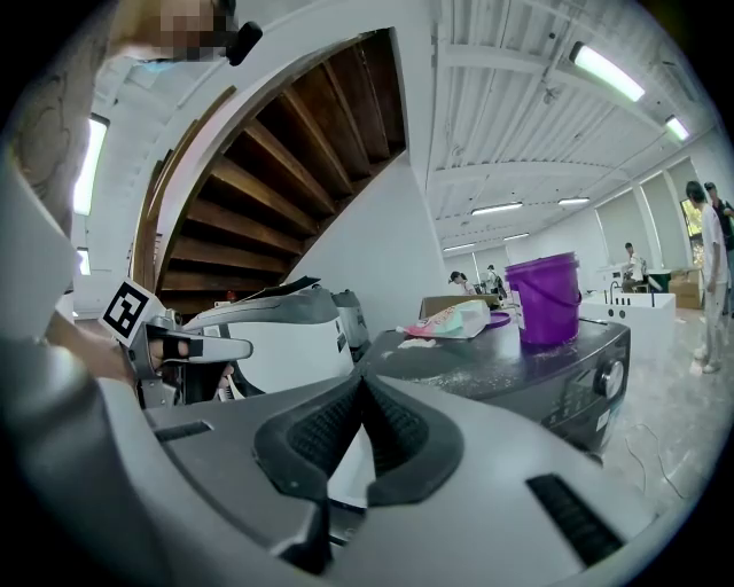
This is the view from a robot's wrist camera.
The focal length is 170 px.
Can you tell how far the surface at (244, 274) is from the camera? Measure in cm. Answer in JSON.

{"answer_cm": 153.1}

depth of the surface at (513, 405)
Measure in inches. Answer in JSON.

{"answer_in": 6.8}

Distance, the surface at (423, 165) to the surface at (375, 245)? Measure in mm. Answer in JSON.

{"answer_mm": 1113}

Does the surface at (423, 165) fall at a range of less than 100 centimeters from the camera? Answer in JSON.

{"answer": false}

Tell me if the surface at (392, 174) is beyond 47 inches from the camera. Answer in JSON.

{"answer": true}

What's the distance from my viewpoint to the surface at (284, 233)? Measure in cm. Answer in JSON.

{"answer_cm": 153.4}

